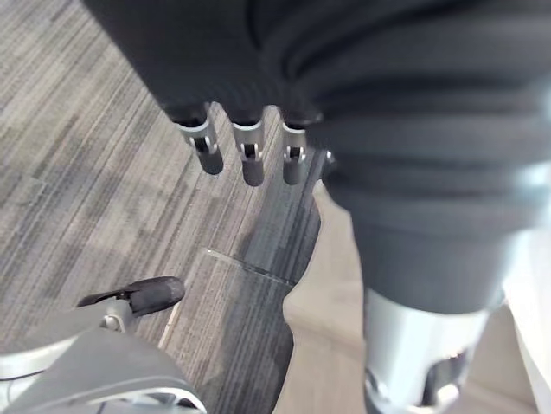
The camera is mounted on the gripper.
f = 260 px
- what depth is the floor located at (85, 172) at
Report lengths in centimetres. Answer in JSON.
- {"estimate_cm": 53}
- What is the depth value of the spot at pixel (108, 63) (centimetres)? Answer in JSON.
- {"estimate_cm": 59}
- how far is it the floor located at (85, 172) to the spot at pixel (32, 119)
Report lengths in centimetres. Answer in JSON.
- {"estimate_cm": 14}
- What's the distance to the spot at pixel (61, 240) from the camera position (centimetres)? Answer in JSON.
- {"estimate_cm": 49}
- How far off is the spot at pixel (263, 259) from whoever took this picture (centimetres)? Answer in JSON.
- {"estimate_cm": 65}
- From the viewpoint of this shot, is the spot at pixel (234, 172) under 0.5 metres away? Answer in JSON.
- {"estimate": false}
